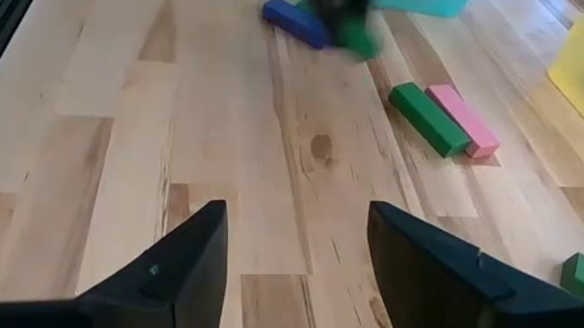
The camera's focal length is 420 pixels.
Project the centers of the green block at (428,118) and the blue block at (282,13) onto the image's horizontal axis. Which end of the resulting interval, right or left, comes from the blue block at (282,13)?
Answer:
left
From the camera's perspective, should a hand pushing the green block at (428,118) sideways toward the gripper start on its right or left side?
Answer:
right
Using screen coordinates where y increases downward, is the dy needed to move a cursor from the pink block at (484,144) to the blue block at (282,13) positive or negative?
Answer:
negative
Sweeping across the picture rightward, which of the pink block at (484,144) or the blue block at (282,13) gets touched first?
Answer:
the blue block
